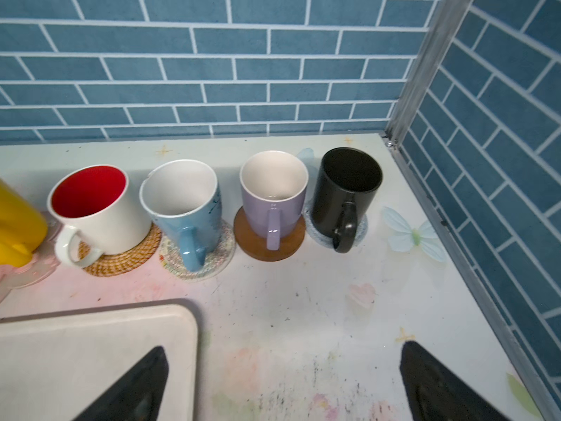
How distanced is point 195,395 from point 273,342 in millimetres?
94

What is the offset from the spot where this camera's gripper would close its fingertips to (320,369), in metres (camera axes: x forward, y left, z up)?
(0.169, -0.046, -0.114)

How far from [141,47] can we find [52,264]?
1.117 ft

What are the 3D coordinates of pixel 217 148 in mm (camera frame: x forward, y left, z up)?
(484, 127, 117)

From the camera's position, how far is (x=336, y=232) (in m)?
0.319

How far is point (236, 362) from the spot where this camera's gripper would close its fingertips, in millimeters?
204

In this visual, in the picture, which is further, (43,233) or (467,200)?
(467,200)

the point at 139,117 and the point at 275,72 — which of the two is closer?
the point at 275,72

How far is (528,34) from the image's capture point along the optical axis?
12.44 inches

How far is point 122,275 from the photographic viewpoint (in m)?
0.314

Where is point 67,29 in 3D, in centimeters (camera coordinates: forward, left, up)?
(36.8, 32.6, 25.7)

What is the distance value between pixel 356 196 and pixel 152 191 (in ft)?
0.790

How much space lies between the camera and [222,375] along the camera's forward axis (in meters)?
0.252

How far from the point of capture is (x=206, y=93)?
0.470m

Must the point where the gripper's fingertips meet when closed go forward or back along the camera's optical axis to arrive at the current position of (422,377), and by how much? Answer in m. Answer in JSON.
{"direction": "back", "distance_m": 0.025}

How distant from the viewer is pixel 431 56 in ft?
1.476

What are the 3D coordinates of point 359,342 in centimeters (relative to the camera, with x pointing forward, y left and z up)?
(28.1, -9.5, -14.9)

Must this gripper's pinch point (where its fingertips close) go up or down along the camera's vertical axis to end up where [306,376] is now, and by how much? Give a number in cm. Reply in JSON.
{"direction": "down", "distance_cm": 11.9}

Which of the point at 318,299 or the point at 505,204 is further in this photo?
the point at 505,204

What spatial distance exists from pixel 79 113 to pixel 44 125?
0.080 metres

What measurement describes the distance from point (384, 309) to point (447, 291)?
0.332 ft

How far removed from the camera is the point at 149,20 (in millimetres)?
375

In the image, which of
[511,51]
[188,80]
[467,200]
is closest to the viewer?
[511,51]

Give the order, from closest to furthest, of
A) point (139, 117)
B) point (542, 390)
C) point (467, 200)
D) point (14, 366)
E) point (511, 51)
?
point (14, 366) < point (542, 390) < point (511, 51) < point (467, 200) < point (139, 117)

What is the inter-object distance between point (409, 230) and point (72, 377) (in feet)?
1.559

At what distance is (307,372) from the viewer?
0.852 ft

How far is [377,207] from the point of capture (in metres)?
0.415
